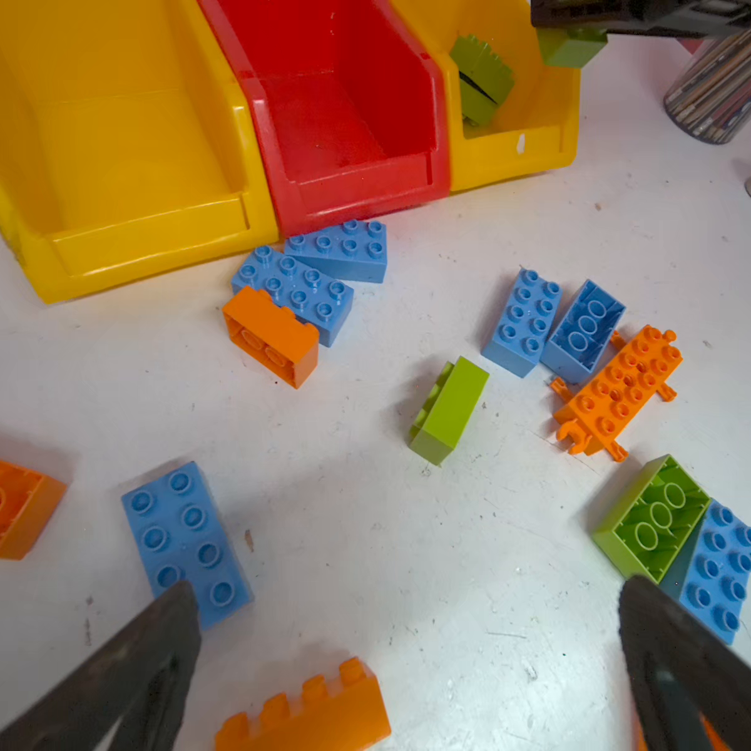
Work out how far left or right the orange brick at (267, 332) is from the claw. Answer in m. Return JSON. Use signs: + is right.
Answer: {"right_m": -0.069}
From the tips of the fingers, how far forward along the approach axis is the orange brick at (267, 332)? Answer in m. Return JSON.
Answer: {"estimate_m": 0.139}
Where does the blue brick at (171, 512) sit laterally compared with the fingertips? Answer in m. Return JSON. Use signs: + is right.
Answer: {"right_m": -0.101}
